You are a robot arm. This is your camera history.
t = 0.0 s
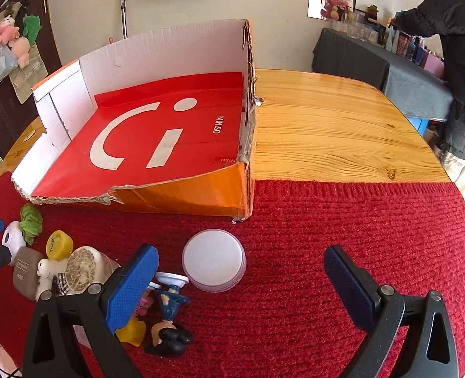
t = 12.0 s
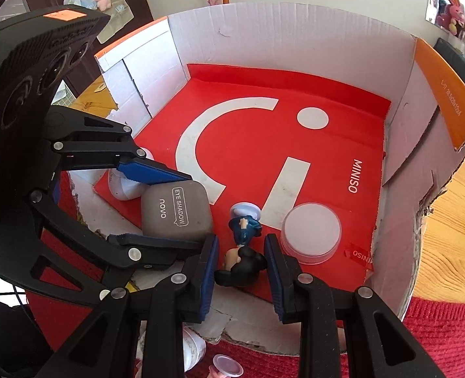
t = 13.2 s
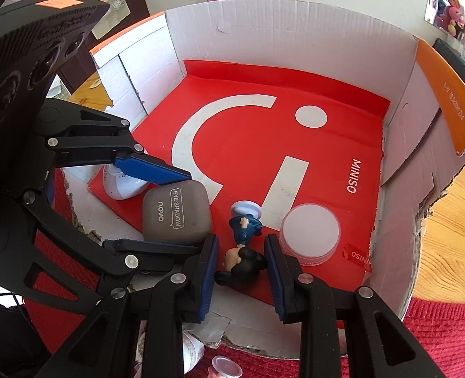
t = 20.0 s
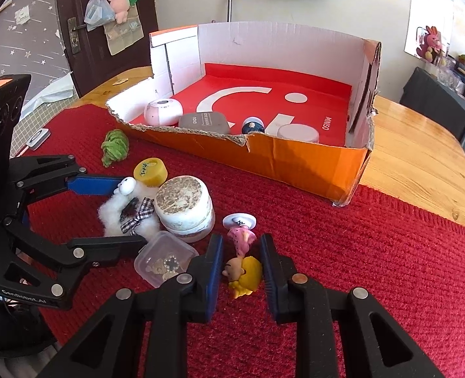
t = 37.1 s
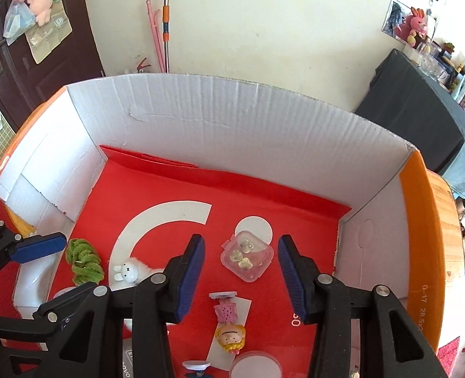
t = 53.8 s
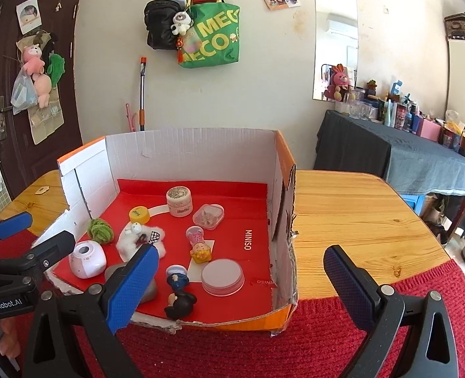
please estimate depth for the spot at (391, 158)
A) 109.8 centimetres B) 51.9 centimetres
B
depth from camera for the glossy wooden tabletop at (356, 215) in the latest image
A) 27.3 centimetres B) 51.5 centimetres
A
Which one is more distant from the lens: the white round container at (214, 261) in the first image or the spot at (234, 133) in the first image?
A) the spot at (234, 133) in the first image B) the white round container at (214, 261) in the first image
A
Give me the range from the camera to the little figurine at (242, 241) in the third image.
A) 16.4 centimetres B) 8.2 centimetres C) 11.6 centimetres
C
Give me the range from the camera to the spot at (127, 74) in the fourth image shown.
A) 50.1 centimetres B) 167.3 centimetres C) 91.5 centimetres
A
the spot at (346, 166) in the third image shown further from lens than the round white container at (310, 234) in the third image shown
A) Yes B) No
A
